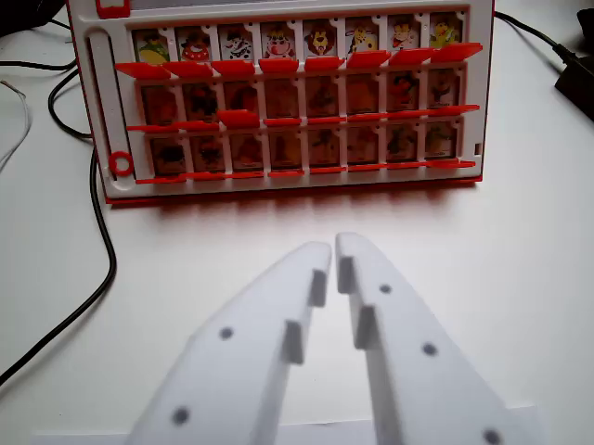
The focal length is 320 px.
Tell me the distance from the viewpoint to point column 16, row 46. Approx. 0.407 meters
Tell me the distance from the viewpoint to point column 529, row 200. Approx. 0.265 meters
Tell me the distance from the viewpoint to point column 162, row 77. Approx. 0.240 meters
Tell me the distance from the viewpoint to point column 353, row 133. Approx. 0.262 meters
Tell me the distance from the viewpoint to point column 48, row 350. Approx. 0.211 meters
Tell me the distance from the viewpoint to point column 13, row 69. Approx. 0.388 meters
